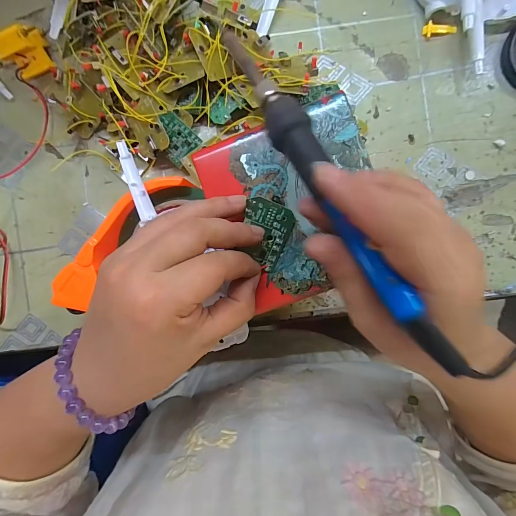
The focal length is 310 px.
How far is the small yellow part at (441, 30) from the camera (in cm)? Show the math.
Edge pixels: (421, 33), (456, 26)
Physical size ≈ 3.1 cm
Size in pixels = √((456 − 421)² + (33 − 26)²) = 36 px
Distance = focal length × physical size ÷ size in pixels = 310 × 3.1 ÷ 36 = 26.7 cm
